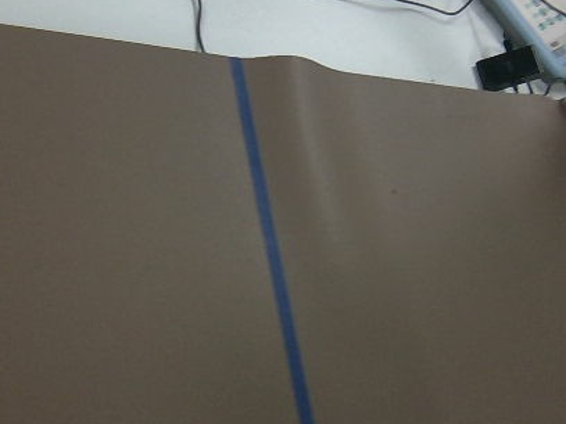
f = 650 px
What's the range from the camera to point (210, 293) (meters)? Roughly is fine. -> 0.40
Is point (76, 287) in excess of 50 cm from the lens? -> no
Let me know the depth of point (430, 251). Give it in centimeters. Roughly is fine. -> 46
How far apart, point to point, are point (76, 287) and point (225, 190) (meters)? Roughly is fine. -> 0.11
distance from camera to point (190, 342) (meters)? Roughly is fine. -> 0.38
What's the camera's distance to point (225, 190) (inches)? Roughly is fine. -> 17
